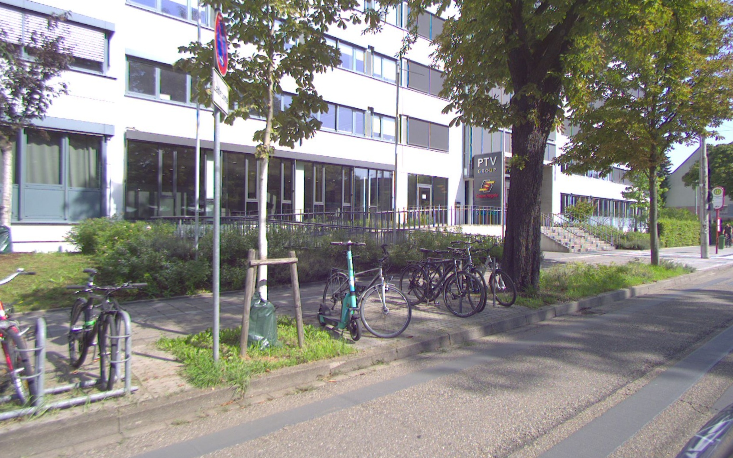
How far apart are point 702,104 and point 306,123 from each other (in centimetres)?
1319

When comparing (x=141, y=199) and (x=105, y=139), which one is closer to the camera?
(x=105, y=139)

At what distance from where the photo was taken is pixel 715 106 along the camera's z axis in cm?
1338

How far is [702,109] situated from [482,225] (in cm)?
995

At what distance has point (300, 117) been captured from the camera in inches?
214

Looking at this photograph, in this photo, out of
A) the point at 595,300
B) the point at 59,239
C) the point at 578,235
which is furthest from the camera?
the point at 578,235

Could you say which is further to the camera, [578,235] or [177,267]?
[578,235]

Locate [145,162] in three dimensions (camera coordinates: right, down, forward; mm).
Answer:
(-10456, -3057, 20201)

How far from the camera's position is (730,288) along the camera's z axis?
10.5 m

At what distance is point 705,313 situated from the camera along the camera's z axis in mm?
7608

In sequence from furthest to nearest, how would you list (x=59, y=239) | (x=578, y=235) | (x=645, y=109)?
(x=578, y=235) → (x=645, y=109) → (x=59, y=239)

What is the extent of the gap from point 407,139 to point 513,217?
1567 cm

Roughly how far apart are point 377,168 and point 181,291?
15.1 meters

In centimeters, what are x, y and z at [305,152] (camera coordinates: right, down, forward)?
(-277, -334, 1926)

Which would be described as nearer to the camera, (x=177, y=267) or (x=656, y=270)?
(x=177, y=267)

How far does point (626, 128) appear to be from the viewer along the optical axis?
48.9 ft

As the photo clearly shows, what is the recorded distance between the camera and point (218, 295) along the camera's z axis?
849 cm

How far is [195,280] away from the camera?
28.7ft

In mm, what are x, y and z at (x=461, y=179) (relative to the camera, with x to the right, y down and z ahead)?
(5917, -2953, 26803)

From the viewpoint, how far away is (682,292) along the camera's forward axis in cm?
1006

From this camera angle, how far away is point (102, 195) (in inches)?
509

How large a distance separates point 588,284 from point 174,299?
9.03m

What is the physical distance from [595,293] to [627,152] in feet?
27.2
